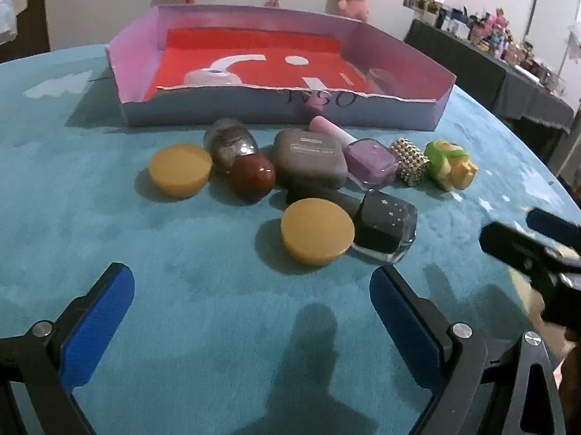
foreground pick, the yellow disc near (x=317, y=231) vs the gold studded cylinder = yellow disc
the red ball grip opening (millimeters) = 26
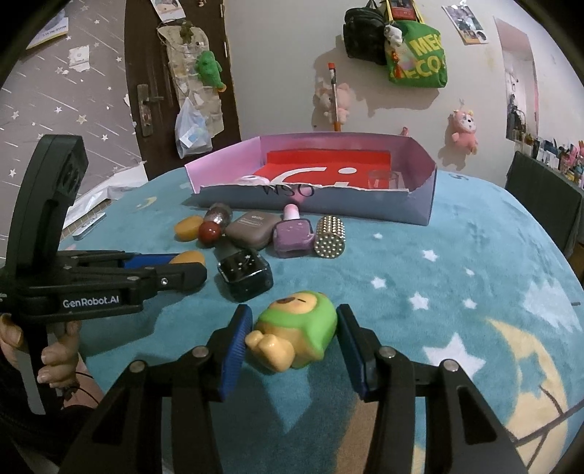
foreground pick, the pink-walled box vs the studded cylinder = studded cylinder
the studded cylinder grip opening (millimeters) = 24
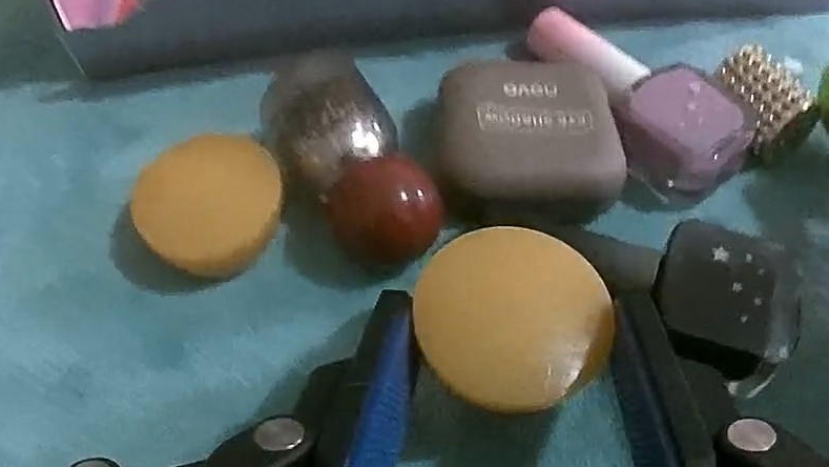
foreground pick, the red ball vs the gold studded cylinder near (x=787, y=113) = red ball
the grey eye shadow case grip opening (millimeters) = 47
